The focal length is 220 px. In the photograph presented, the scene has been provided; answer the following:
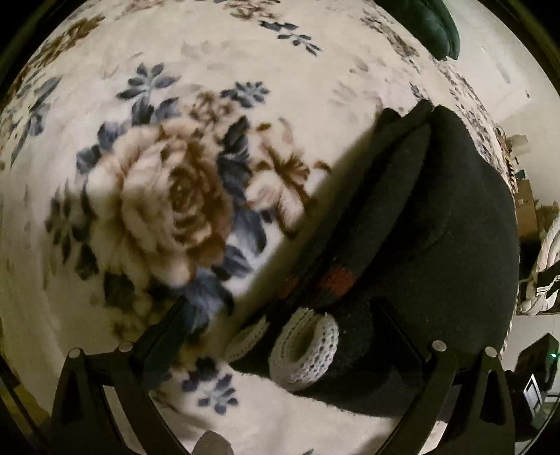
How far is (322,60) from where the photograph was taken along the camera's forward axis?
0.167m

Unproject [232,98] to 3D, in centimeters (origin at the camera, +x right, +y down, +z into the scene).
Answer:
(-3.6, -10.0, 12.9)

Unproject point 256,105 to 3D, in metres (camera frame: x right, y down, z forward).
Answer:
(-0.019, -0.096, 0.134)

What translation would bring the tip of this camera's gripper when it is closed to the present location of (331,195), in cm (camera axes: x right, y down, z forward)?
(3.4, -6.3, 1.3)

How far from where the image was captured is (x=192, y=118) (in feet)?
0.387

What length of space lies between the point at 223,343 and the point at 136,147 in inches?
5.16

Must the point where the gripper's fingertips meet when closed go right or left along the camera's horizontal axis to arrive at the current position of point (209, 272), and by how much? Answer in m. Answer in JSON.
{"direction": "left", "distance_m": 0.039}

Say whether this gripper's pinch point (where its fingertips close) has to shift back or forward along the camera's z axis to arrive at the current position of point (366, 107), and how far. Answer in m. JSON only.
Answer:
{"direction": "forward", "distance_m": 0.043}

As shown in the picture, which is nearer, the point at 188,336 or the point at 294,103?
the point at 188,336

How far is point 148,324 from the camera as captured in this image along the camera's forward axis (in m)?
0.096

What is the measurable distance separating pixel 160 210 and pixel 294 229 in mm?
81

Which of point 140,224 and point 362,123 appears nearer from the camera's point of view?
point 140,224

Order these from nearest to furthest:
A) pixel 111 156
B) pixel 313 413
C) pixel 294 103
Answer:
pixel 111 156, pixel 313 413, pixel 294 103

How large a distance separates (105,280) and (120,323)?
26 mm

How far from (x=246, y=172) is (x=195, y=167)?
0.104 feet

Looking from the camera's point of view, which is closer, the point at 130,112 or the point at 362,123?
the point at 130,112

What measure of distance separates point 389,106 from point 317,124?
118mm

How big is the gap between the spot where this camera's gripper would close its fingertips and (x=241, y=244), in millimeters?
40

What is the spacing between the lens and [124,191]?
0.324 ft

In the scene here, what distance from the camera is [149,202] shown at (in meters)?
0.104

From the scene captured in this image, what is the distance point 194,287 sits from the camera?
0.108m

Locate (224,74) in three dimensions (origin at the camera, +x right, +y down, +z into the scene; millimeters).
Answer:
(-46, -128, 129)

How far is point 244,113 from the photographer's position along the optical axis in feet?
0.427

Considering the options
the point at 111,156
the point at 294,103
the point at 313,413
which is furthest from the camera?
the point at 294,103

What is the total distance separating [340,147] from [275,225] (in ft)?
0.275

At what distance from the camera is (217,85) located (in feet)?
0.414

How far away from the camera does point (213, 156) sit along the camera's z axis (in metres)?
0.120
